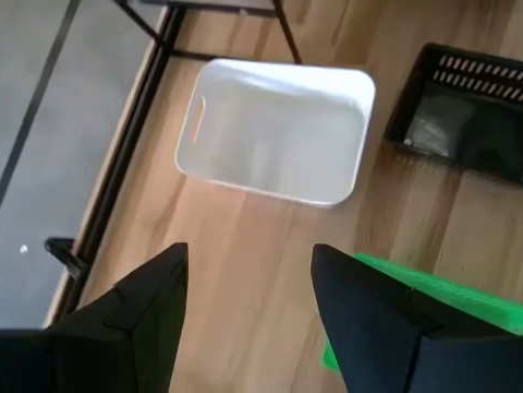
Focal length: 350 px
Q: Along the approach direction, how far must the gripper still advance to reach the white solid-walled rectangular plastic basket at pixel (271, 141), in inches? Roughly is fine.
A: 14 in
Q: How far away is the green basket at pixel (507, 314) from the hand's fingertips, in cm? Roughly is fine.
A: 32 cm
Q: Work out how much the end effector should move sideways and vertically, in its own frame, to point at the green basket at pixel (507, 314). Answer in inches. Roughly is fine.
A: right: 9 in, then down: 6 in
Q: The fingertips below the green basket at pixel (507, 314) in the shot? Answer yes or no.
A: no
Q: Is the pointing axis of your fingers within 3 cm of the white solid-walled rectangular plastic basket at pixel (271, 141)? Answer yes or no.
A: no
